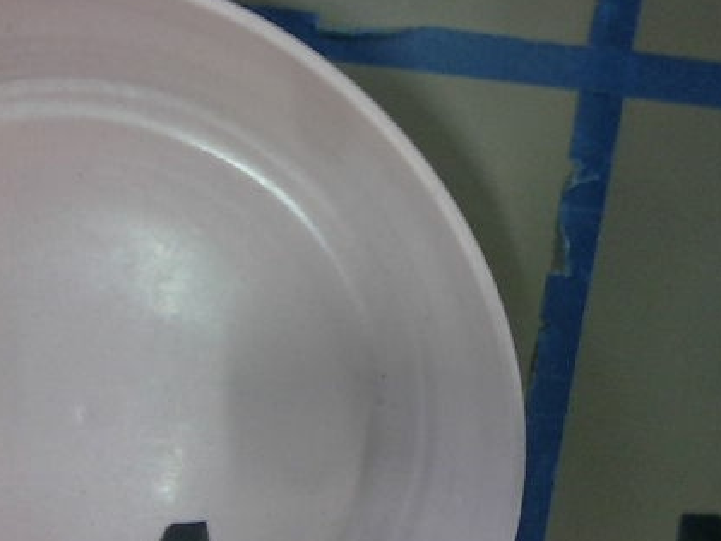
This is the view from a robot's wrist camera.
Input: If I'm looking through this camera, how far away is pixel <699, 166>? I need it in inches. Number only.
Output: 6.9
Input: How much distance separates the camera from pixel <182, 327>? I need it in inches. Number only.
Output: 7.3
Input: What's the z-distance of pixel <715, 353> from the camera? I need it in inches. Number only.
Output: 7.2
Input: What's the camera's distance to pixel <548, 163>? I need it in inches. Number only.
Output: 6.9
Input: distance camera pixel <435, 481>
I need it in inches. Number only.
Output: 7.5
Input: Are the camera and pixel <48, 521> separated by more than 16 inches? (Y/N)
Output: N
Input: What's the as-the-crow-flies distance from pixel <435, 481> to pixel <715, 353>? I need it in inches. Number only.
Output: 2.8
Input: How far away from the viewer does pixel <254, 478> sit? I need it in inches. Number only.
Output: 7.6
